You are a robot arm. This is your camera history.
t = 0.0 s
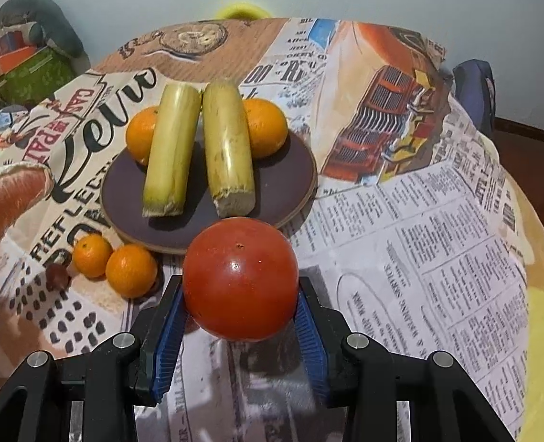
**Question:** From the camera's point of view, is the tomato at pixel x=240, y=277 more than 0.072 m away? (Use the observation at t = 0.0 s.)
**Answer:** yep

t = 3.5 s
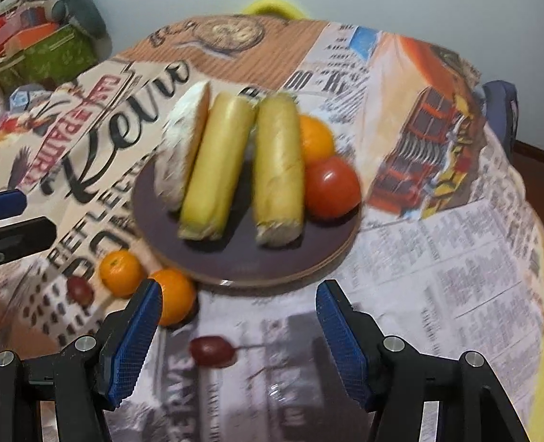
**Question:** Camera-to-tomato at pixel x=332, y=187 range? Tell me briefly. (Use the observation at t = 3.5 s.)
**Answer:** Approximately 0.208 m.

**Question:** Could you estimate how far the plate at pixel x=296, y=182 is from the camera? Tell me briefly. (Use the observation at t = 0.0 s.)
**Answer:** The plate at pixel x=296, y=182 sits about 0.244 m away.

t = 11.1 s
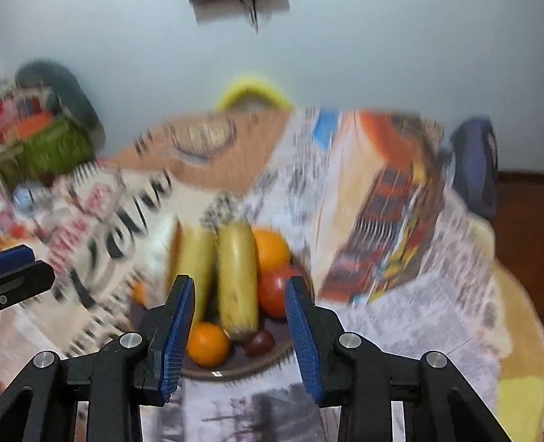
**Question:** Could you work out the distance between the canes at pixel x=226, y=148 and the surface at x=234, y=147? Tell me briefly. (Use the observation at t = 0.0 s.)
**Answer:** Best guess: 0.006 m.

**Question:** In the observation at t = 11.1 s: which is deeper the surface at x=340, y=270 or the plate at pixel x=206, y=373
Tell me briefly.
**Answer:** It would be the surface at x=340, y=270.

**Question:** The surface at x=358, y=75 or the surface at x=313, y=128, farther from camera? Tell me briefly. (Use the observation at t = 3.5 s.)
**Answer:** The surface at x=358, y=75 is more distant.

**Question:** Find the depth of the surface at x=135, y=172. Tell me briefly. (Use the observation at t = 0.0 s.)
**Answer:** 0.266 m or so.

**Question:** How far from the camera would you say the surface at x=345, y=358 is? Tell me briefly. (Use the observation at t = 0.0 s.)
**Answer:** I'd say 0.075 m.

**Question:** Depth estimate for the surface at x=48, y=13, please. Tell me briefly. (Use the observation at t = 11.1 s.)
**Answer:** Estimated at 0.963 m.

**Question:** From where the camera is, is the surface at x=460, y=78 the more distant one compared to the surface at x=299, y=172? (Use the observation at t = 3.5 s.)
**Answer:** yep

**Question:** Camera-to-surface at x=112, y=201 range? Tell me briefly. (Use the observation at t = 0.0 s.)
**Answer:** Roughly 0.228 m.

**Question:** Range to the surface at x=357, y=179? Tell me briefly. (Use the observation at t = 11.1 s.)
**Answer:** Its depth is about 0.425 m.

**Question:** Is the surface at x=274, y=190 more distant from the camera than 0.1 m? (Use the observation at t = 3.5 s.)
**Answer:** yep

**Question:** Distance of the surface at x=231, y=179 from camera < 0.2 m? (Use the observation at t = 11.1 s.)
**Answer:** nope

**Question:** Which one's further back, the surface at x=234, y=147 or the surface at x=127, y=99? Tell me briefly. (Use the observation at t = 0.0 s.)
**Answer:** My answer is the surface at x=127, y=99.

